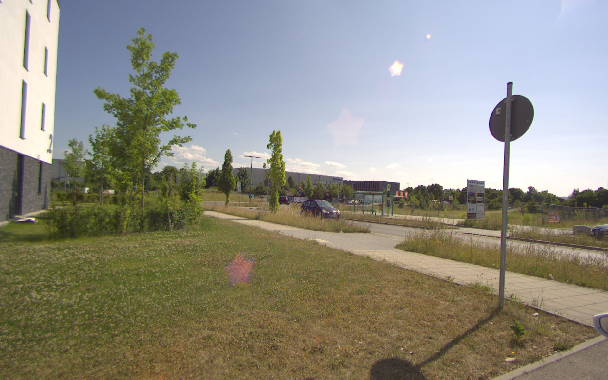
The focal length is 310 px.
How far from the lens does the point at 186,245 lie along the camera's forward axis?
742cm

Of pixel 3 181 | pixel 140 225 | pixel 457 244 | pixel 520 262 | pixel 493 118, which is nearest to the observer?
pixel 493 118

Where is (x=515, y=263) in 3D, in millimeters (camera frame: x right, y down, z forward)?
(5026, 1656, 7500)

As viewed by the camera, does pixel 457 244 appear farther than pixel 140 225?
No

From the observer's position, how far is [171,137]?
1170 cm

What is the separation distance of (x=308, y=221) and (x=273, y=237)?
266 inches

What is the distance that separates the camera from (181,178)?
13976 millimetres

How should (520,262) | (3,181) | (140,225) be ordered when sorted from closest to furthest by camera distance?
(520,262), (140,225), (3,181)

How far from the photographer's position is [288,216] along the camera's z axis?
60.1 ft

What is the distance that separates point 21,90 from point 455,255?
65.4 ft

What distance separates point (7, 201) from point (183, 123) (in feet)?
30.0

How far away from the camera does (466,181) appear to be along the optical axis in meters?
24.1

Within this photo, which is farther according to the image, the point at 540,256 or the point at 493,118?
the point at 540,256

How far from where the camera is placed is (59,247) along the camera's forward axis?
22.6 feet

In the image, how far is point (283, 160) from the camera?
22357 mm

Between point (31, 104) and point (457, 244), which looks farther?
point (31, 104)

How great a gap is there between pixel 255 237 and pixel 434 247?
5.38m

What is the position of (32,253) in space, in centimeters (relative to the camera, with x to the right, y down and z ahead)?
(-545, 117, 620)

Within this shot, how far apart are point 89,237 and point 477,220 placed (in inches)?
928

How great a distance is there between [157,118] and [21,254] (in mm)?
6680

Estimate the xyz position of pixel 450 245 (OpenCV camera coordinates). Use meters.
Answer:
(4.54, 1.60, 9.81)

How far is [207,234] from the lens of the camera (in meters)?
9.49

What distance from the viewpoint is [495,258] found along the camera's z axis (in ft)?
26.1
